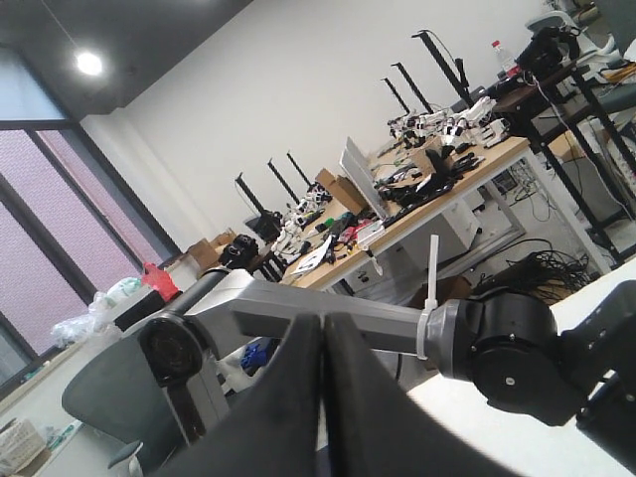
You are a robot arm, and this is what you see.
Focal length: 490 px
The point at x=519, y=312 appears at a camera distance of 1.1 ft.
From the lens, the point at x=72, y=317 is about 11.5 ft away.
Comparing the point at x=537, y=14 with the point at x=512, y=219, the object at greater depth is the point at x=537, y=14.
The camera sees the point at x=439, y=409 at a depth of 2.4 ft.
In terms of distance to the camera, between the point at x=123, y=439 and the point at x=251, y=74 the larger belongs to the point at x=251, y=74.
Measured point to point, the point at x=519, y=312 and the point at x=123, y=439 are 7.6 ft apart.
